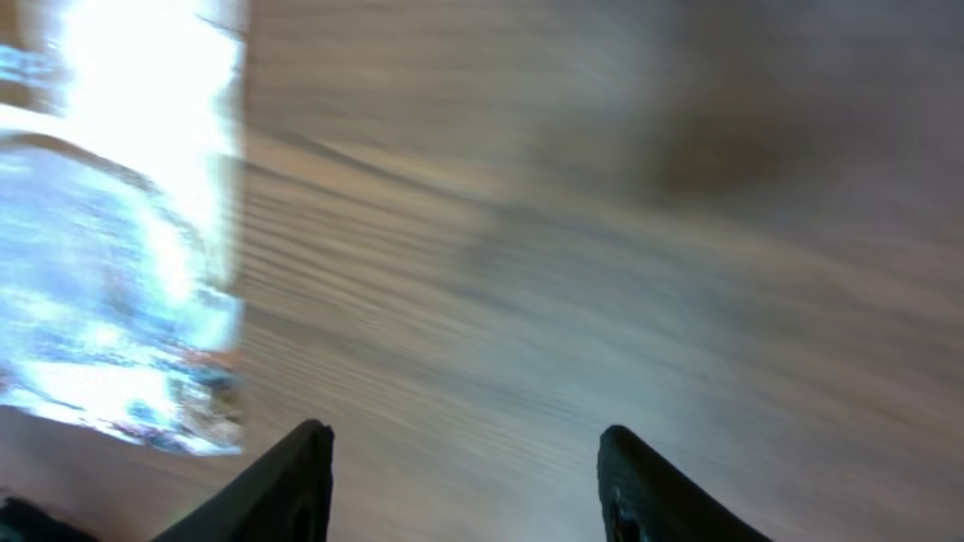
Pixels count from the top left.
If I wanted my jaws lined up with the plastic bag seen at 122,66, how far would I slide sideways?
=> Left by 0.112 m.
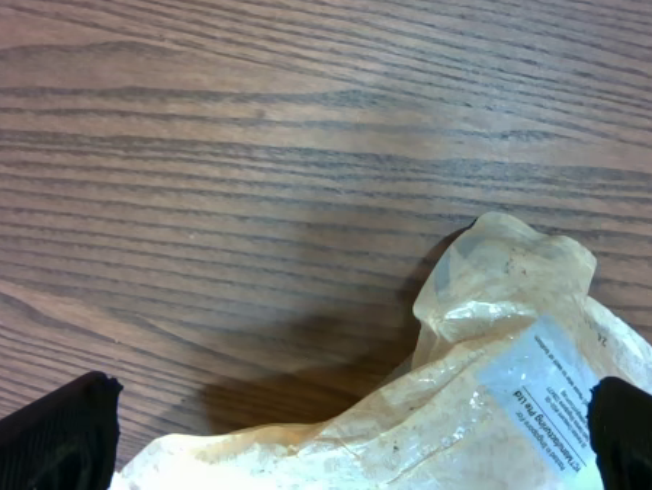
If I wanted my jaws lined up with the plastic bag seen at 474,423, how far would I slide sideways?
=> Right by 0.035 m.
